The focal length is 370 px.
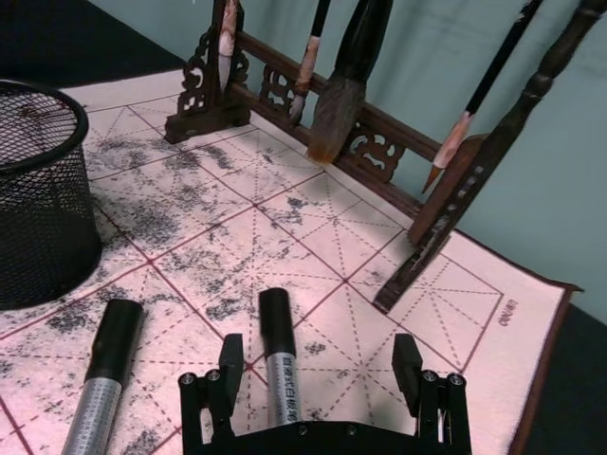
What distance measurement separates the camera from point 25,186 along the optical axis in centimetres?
16.6

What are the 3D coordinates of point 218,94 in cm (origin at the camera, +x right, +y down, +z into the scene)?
(-8.0, -13.0, 36.2)

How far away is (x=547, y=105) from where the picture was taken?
293 millimetres

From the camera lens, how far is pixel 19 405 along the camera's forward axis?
17.7 cm

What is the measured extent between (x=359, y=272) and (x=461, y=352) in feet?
0.30

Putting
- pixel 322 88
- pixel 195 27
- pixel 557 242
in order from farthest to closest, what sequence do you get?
pixel 195 27 > pixel 557 242 > pixel 322 88

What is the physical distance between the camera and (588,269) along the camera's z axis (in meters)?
0.32

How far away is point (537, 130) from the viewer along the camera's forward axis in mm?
304

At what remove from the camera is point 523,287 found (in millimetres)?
323

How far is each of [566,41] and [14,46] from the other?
52.9 centimetres

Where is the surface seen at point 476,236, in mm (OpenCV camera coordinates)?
(172, 9, 364)

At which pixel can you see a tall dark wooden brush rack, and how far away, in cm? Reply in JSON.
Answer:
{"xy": [379, 142], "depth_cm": 27.9}

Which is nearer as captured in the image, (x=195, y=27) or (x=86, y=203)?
(x=86, y=203)

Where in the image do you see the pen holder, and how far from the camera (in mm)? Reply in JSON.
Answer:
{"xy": [38, 190], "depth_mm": 173}

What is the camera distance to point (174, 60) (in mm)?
500

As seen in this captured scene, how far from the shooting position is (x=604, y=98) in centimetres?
27.1

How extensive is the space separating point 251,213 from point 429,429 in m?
0.22

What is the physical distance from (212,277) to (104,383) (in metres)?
0.10

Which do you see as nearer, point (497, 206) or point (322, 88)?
point (322, 88)
